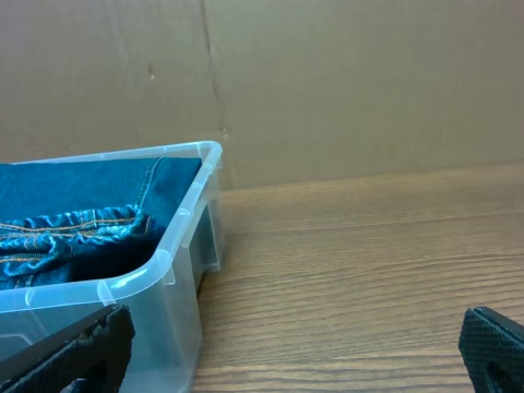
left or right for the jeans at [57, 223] left
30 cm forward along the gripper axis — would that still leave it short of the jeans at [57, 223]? no
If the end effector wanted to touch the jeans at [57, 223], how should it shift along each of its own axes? left: 18.5 cm; down: 6.1 cm; forward: 16.5 cm
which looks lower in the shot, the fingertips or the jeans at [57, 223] the fingertips
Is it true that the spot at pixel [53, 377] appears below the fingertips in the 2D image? yes
